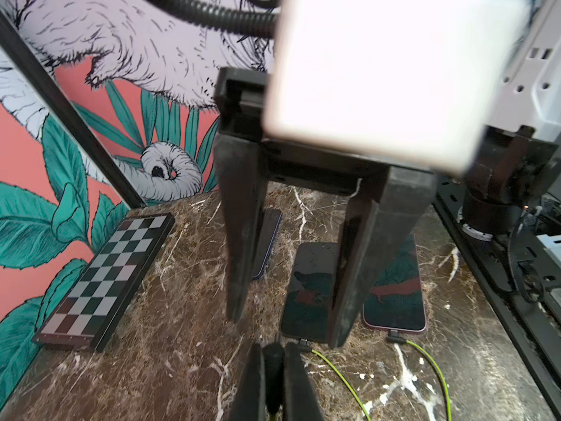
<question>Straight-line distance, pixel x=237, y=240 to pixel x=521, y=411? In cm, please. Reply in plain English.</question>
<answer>A straight line from pixel x=237, y=240 to pixel x=521, y=411 would be 32.0 cm long.</answer>
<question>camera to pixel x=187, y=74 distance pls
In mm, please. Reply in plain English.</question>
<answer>The range from the camera to pixel x=187, y=74 is 563 mm.</answer>
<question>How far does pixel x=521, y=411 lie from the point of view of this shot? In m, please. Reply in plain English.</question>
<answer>Measured from the camera, pixel x=521, y=411 is 0.248 m away.</answer>
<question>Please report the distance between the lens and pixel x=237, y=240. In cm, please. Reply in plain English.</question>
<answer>The z-distance from the camera to pixel x=237, y=240 is 11.2 cm.</answer>
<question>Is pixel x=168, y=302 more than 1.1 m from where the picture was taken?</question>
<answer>no</answer>
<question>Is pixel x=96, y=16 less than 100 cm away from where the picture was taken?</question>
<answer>yes</answer>
